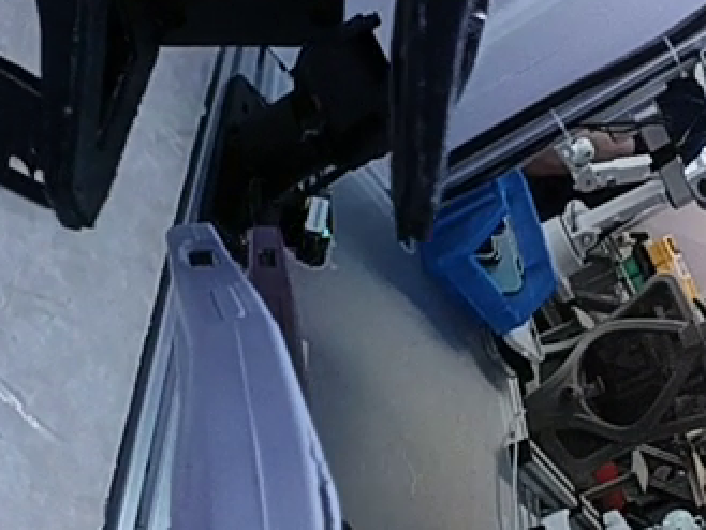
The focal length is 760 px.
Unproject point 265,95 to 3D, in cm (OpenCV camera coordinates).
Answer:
(-7.7, -15.0, 65.9)

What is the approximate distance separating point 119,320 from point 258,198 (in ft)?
0.619

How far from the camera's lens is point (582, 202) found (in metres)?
1.439

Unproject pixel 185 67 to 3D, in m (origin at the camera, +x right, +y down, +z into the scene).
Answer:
(-0.130, -0.154, 0.568)

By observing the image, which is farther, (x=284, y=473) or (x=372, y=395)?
(x=372, y=395)

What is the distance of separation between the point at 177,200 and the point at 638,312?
213.4 centimetres

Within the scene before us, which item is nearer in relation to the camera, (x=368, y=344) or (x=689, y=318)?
(x=368, y=344)

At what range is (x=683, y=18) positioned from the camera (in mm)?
727

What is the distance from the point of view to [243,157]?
55.2 cm

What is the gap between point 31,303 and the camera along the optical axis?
0.327 meters

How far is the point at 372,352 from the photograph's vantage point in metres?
0.628

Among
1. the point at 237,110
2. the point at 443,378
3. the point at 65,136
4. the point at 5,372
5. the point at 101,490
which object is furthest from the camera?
the point at 443,378

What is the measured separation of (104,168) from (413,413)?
0.544m

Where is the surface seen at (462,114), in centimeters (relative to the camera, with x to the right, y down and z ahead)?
(11.9, -15.9, 80.1)

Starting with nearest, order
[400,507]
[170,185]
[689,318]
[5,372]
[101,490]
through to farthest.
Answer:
[5,372]
[101,490]
[170,185]
[400,507]
[689,318]

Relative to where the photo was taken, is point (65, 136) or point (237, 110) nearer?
point (65, 136)

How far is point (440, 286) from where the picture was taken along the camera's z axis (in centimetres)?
87.0

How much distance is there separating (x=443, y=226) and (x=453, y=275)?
2.22 inches

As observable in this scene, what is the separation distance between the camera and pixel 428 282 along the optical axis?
0.842 meters

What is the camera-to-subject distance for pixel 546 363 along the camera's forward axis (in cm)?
240.5

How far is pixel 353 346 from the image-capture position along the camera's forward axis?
1.975 feet

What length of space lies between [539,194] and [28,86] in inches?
47.51

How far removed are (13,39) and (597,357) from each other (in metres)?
2.249
